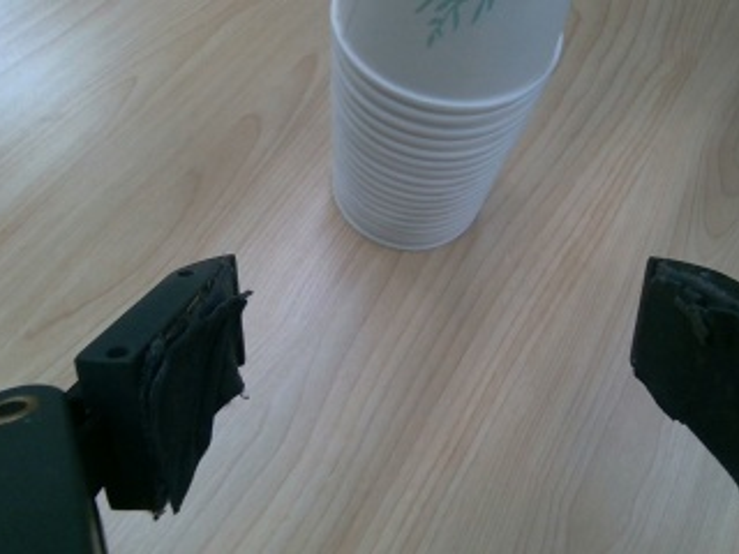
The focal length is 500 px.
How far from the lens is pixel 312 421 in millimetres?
196

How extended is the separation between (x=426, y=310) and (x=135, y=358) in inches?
6.32

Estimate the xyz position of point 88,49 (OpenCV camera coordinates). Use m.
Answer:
(-0.146, -0.118, 0.262)

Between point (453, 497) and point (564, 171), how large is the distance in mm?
165

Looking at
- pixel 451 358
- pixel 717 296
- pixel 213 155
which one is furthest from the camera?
pixel 213 155

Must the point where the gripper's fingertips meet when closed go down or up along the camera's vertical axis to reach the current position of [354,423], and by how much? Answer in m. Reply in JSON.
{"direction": "down", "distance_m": 0.051}

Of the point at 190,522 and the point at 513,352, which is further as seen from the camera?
the point at 513,352

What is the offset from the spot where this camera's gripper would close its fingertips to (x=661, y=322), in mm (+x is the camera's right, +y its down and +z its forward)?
(33, 1, -33)

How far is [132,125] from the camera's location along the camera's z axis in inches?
9.65

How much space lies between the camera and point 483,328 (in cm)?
21.5

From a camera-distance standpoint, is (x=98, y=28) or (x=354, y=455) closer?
(x=354, y=455)

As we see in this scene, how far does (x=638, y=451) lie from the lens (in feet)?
0.652

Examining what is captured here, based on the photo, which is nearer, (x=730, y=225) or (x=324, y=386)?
(x=324, y=386)

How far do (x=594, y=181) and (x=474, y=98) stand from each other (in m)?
0.140

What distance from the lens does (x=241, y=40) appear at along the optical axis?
10.69 inches

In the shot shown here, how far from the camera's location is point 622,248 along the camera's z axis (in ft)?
0.772

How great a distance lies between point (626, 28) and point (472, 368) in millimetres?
238

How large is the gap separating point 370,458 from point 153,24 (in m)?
0.251

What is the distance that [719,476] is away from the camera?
197 mm

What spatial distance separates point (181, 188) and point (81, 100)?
7.3 cm

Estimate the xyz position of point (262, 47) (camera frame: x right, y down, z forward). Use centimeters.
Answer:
(-5.8, -12.4, 27.1)

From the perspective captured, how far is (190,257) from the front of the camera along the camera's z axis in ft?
0.721

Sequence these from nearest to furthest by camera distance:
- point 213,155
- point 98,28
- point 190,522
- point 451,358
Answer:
point 190,522 → point 451,358 → point 213,155 → point 98,28

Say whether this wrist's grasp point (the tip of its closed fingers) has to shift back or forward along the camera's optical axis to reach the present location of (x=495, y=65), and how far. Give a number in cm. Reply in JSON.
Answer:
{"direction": "forward", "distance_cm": 1.9}

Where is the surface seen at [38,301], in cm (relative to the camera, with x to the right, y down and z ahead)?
(-13.6, 1.0, 20.9)

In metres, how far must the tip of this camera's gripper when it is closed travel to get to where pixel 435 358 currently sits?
0.102

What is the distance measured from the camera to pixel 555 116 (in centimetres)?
26.5
